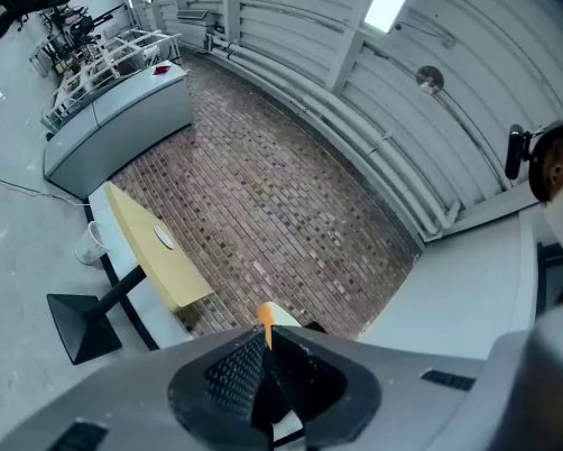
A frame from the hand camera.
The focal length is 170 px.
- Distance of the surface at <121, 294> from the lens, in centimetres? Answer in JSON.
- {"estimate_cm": 63}
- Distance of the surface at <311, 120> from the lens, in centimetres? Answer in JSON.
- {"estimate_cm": 190}
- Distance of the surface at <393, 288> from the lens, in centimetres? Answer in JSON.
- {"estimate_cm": 144}
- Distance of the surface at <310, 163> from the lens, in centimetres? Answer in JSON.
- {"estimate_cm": 171}
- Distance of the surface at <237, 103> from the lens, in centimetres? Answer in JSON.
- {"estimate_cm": 187}
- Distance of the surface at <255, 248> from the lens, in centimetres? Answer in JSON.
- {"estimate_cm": 134}
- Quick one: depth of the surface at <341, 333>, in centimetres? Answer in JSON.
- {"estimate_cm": 123}
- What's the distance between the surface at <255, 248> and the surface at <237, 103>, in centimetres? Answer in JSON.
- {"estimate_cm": 184}
